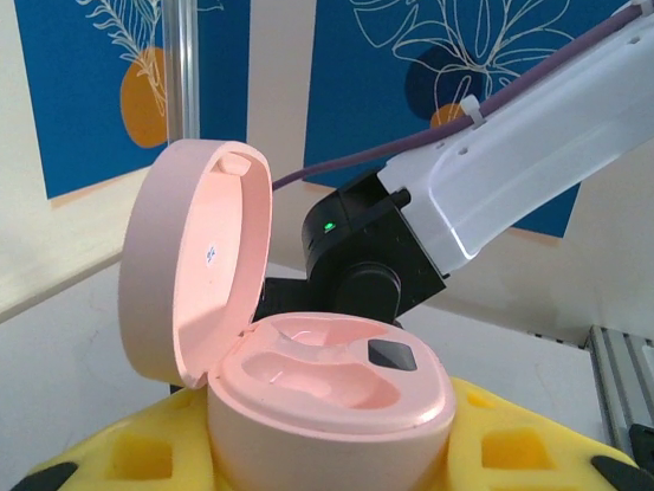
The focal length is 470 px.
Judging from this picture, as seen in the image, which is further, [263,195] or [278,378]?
[263,195]

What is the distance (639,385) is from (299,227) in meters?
0.55

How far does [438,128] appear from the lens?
10.04 inches

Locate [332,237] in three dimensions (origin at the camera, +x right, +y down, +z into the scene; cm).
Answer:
(0.3, -0.4, 23.4)

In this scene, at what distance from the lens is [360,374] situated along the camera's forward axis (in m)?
0.08

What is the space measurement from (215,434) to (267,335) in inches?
0.90

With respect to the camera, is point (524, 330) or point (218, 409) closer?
point (218, 409)

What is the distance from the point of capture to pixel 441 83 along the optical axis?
0.66m

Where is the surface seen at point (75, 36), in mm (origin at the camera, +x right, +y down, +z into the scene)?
(-333, -277, 603)

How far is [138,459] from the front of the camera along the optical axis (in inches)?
2.84

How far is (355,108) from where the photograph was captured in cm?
71.9

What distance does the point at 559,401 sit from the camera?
0.54 meters

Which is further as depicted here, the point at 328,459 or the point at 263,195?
the point at 263,195

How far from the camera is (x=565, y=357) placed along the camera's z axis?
0.62 meters

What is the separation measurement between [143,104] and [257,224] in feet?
2.42

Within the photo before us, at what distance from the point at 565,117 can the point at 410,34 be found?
1.610 feet

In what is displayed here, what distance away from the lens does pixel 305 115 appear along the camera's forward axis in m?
0.75

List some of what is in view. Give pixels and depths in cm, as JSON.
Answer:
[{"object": "pink charging case", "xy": [325, 415], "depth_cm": 6.4}]
